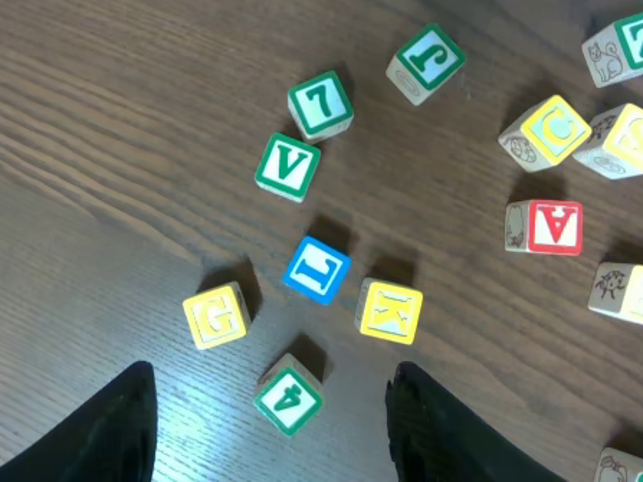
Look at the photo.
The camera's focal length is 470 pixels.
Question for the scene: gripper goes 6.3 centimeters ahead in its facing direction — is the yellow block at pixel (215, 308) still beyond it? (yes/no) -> yes
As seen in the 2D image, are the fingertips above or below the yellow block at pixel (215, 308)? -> below
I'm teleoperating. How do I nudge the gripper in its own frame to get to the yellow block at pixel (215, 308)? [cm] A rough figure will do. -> 3 centimeters to the left, 9 centimeters down, 15 centimeters forward
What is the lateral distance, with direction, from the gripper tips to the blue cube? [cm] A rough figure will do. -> 3 centimeters to the right
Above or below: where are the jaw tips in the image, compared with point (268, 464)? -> above
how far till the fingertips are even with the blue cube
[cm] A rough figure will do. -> 15 centimeters
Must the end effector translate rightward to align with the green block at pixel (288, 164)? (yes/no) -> yes
